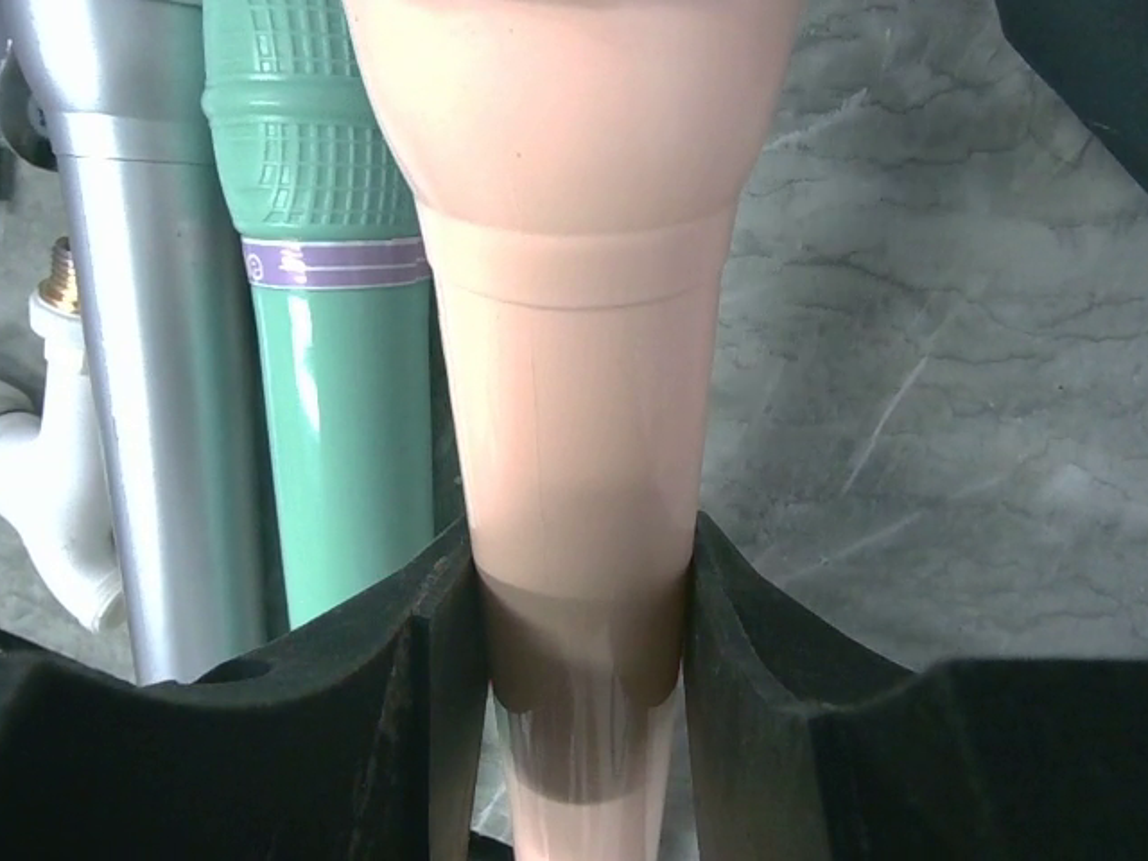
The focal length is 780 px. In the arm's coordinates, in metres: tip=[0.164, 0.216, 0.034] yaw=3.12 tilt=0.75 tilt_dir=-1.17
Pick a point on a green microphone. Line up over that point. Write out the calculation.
Green microphone: pixel (316, 189)
Spot straight below the gripper: (634, 489)
Gap right in the picture ≈ -0.046 m
Gap up in the picture ≈ 0.062 m
Picture right, in the arm's axes = (cos(yaw), sin(yaw)) = (cos(3.12), sin(3.12)) = (-1.000, 0.022)
Picture up, in the arm's axes = (-sin(yaw), cos(yaw)) = (-0.022, -1.000)
Move = gap right × picture right + gap up × picture up = -0.046 × (-1.000, 0.022) + 0.062 × (-0.022, -1.000) = (0.045, -0.063) m
New position = tip + move = (0.164, 0.216) + (0.045, -0.063) = (0.209, 0.153) m
Distance to move = √(0.045² + (-0.063)²) = 0.077 m
Lined up before the move (within 0.02 m)? 0.077 ≥ 0.02, so no
